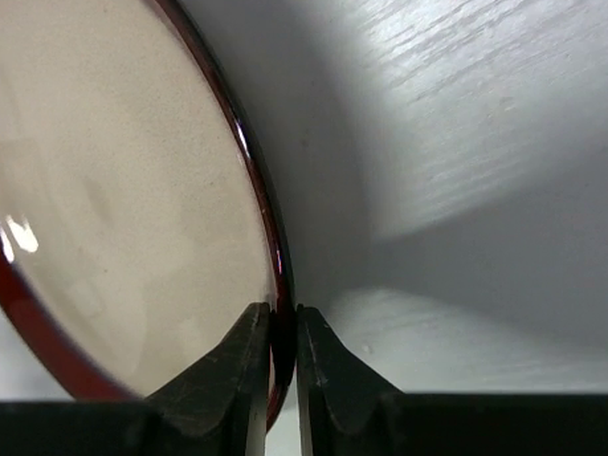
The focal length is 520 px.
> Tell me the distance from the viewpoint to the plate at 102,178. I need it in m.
0.178 m
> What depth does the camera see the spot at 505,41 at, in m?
0.111 m
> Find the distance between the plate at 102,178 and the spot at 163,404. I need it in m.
0.121 m
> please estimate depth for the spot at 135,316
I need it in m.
0.202 m
